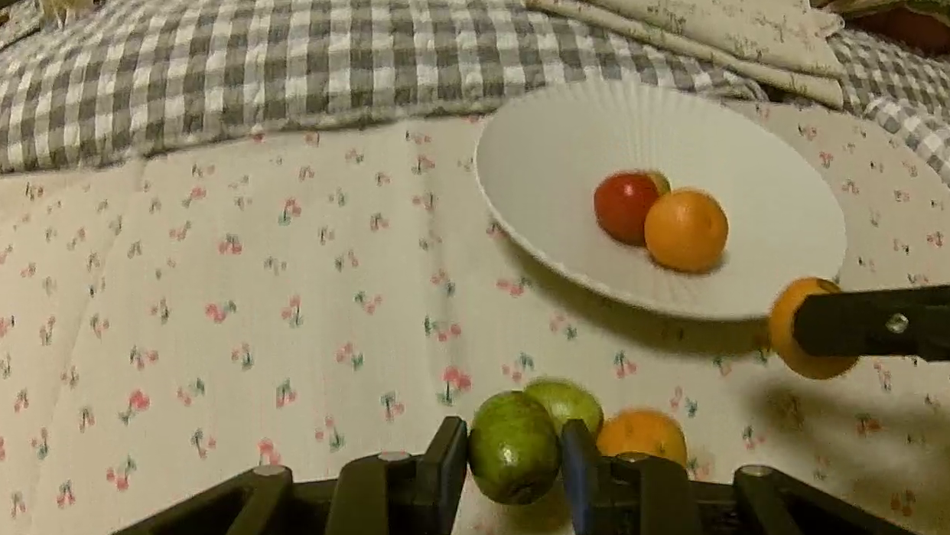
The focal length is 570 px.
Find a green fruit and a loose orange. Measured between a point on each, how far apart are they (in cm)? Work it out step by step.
Green fruit: at (515, 457), depth ≈ 14.9 cm
Loose orange: at (643, 434), depth ≈ 20.2 cm
Offset in the image plane ≈ 4.8 cm
Depth offset = 20.2 - 14.9 = 5.3 cm
Distance = sqrt(offset in the image plane^2 + depth offset^2) = sqrt(4.8^2 + 5.3^2) = 7.2 cm
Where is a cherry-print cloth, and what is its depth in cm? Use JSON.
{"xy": [217, 318], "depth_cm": 25.9}
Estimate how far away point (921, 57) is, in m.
0.556
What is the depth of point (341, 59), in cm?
36.6
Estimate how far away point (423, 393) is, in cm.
24.0
